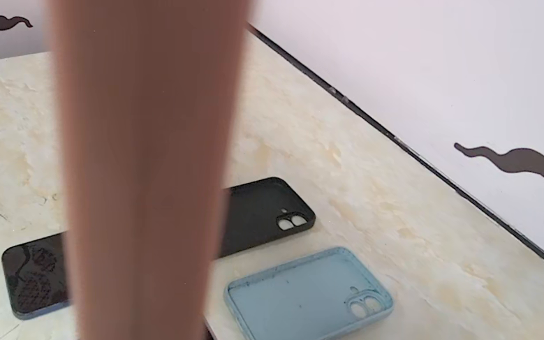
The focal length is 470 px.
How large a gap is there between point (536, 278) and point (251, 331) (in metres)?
0.32

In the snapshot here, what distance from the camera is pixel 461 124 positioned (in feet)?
2.30

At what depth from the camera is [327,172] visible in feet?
2.08

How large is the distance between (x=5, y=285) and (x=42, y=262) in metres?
0.04

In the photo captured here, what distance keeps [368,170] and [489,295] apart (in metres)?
0.17

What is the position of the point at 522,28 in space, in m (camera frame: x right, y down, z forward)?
(0.269, -0.155, 0.626)

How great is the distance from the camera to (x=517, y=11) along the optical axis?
0.62 meters

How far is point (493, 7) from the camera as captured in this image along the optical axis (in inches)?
25.20

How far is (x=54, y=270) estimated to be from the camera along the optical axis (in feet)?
1.32

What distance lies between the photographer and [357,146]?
68.9 cm

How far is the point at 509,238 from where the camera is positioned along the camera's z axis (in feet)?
2.08

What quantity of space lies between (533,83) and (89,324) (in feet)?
2.21

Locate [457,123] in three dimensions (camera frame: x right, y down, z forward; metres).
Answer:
(0.225, -0.061, 0.705)

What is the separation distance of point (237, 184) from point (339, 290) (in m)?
0.15

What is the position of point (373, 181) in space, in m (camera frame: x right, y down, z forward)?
(0.113, 0.009, 0.643)

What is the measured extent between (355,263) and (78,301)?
0.50m

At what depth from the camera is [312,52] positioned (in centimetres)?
84.2

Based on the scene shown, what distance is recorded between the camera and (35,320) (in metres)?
0.37
